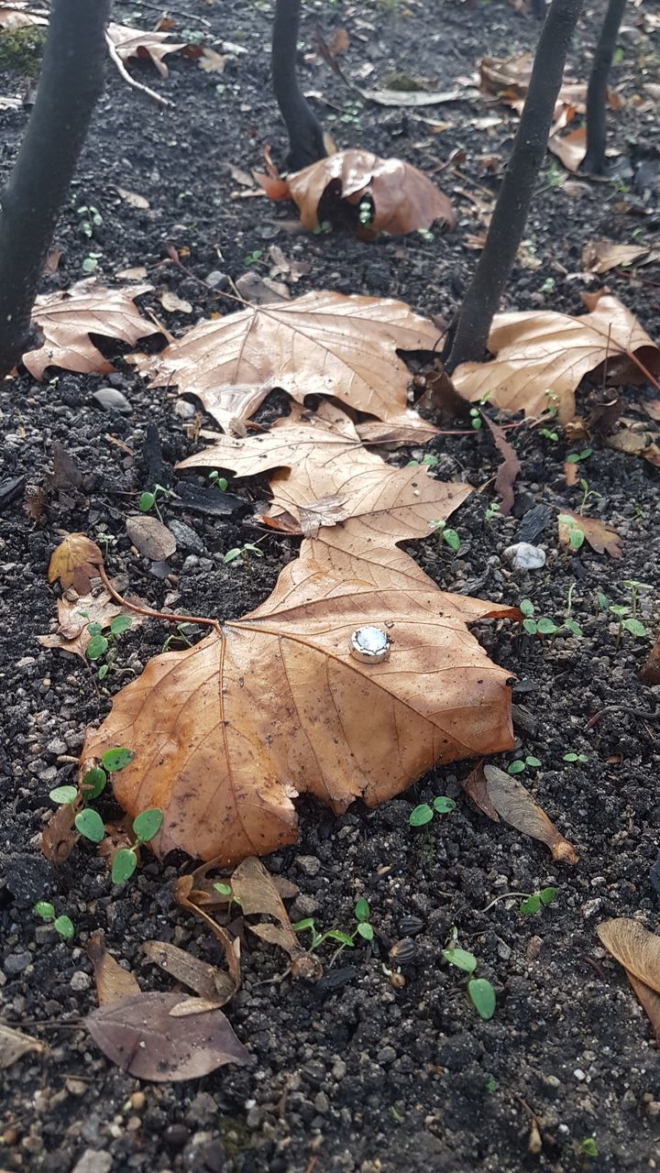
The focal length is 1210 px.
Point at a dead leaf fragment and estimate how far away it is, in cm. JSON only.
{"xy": [305, 708], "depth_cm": 38.4}
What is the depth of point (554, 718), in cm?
42.0
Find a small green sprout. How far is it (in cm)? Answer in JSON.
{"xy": [142, 836], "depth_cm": 35.9}
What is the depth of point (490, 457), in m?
0.534
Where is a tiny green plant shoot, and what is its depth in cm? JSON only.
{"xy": [473, 983], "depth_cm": 34.6}
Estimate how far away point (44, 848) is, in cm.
36.4
